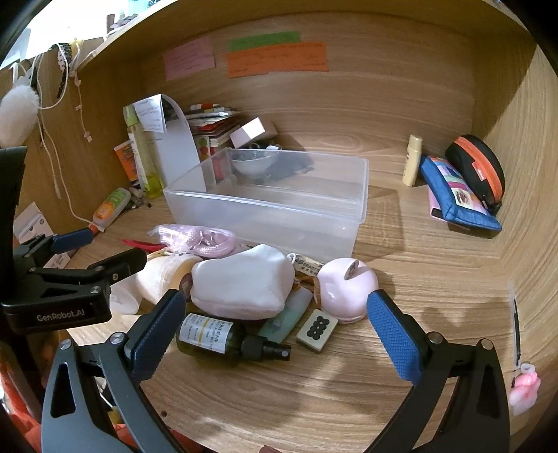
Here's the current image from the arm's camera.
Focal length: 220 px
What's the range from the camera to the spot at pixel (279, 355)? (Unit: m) 0.146 meters, roughly.
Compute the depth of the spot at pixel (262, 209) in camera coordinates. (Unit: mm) I'd estimate 224 millimeters.
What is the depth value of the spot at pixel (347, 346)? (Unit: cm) Roughly 16.7 centimeters.
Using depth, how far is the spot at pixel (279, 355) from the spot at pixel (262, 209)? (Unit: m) About 0.142 meters, straight-line.
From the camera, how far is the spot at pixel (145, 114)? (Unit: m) I'd say 0.303 meters.
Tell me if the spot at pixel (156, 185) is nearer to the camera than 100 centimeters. yep
